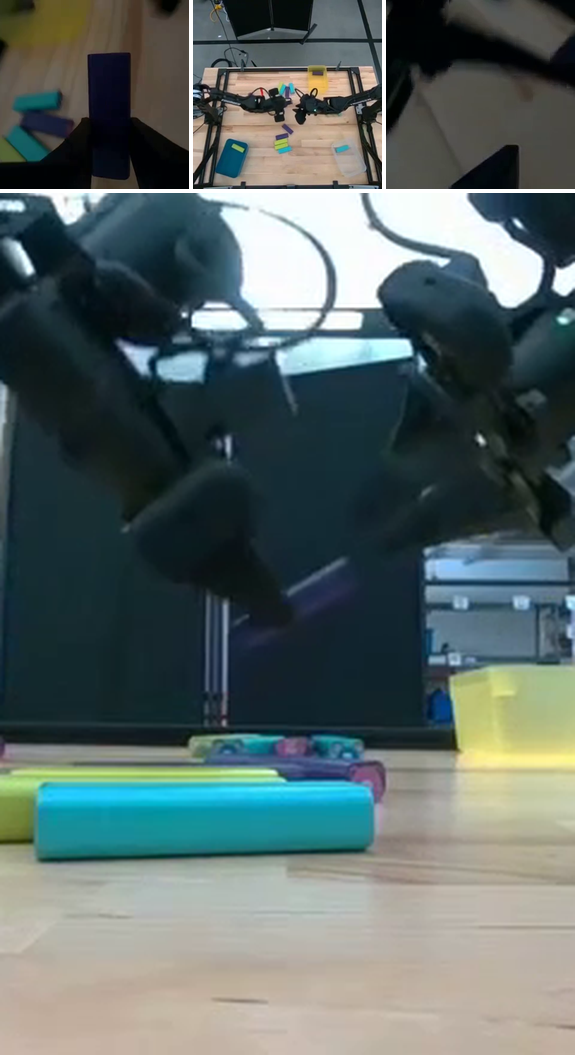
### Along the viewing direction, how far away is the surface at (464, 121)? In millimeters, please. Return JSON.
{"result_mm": 294}

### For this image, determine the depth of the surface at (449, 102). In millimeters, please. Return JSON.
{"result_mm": 314}

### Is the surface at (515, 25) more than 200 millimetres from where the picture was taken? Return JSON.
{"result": true}

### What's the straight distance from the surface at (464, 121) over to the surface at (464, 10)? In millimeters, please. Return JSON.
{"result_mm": 137}

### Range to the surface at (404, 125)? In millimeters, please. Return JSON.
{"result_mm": 323}

